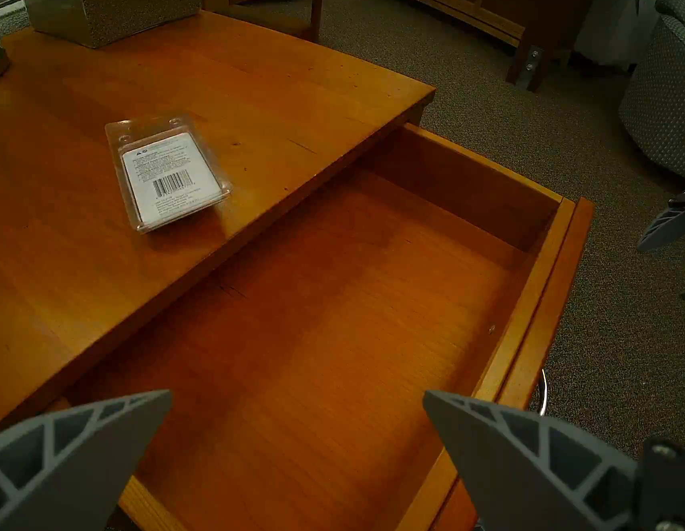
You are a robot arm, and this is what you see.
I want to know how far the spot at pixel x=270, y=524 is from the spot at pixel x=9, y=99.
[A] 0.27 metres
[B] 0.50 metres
[B]
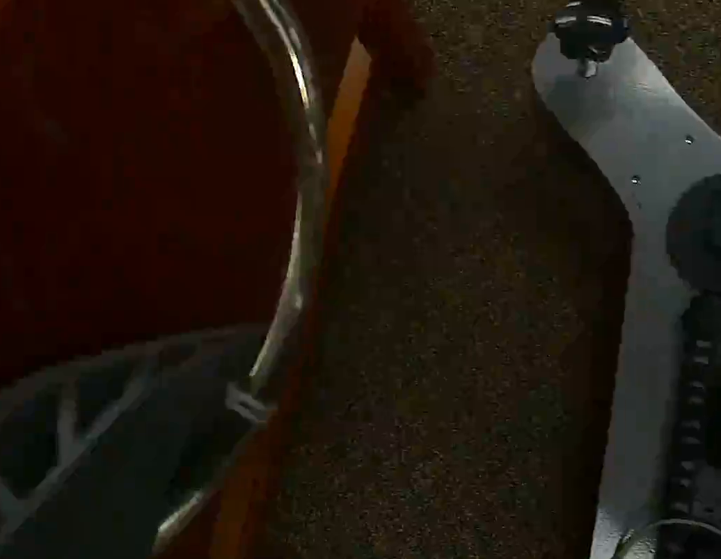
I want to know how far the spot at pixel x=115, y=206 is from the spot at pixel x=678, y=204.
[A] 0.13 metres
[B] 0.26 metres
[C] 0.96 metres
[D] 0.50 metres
[D]
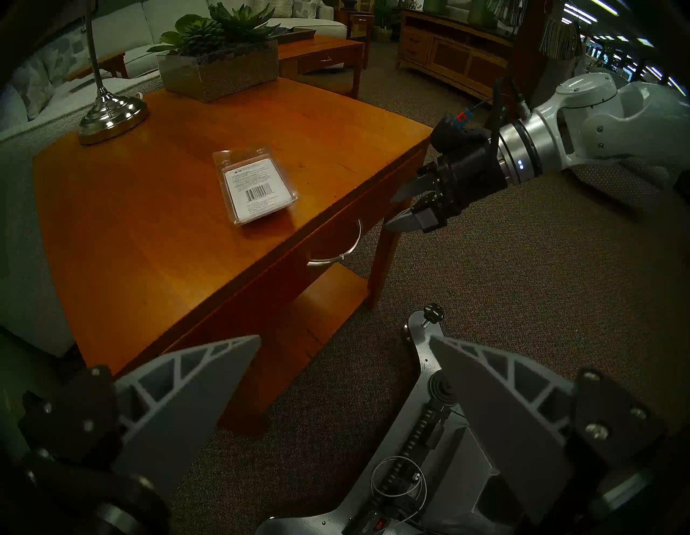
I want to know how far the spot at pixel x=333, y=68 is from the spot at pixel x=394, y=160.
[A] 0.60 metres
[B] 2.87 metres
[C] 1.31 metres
[B]
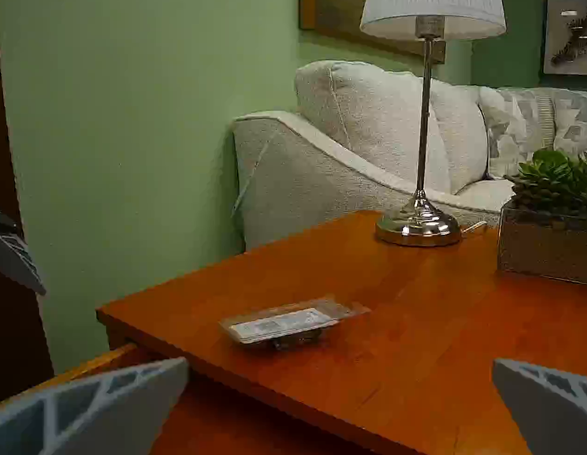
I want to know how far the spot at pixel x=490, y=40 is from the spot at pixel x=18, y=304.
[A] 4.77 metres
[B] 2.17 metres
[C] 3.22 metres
[C]
